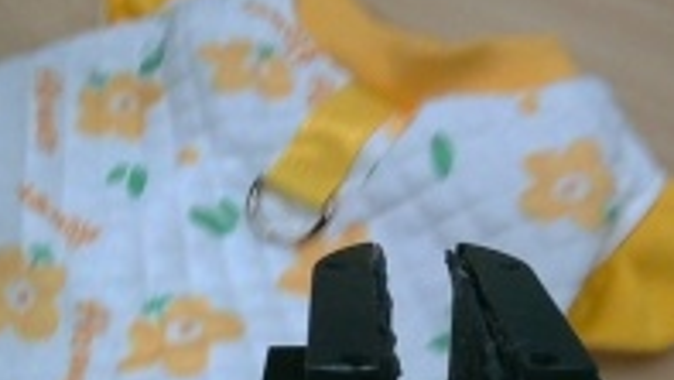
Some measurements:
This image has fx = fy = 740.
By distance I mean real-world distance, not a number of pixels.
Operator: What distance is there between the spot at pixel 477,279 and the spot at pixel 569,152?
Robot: 12.6 cm
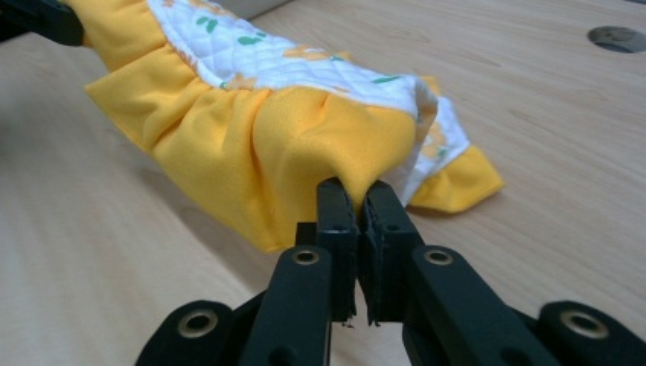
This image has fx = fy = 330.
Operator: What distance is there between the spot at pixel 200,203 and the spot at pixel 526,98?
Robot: 25.6 cm
